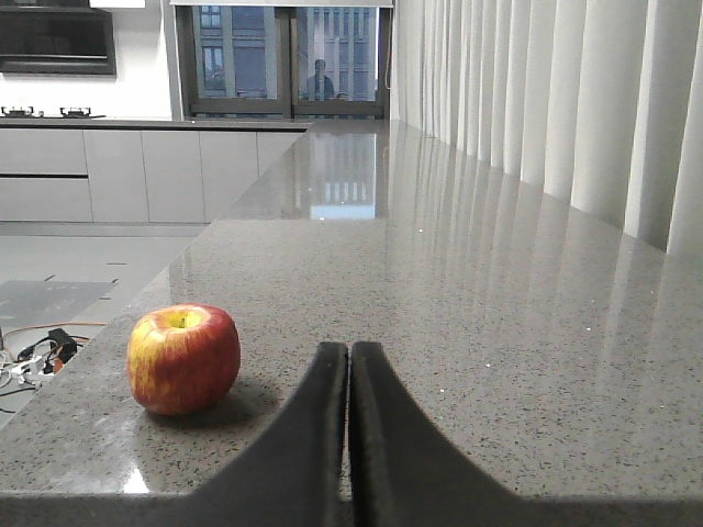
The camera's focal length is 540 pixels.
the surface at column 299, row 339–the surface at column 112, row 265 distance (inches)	122.8
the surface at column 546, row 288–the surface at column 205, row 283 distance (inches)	14.9
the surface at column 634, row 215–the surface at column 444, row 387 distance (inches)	23.3
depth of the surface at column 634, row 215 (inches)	33.1
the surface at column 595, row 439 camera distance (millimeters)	340
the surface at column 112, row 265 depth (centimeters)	326.6
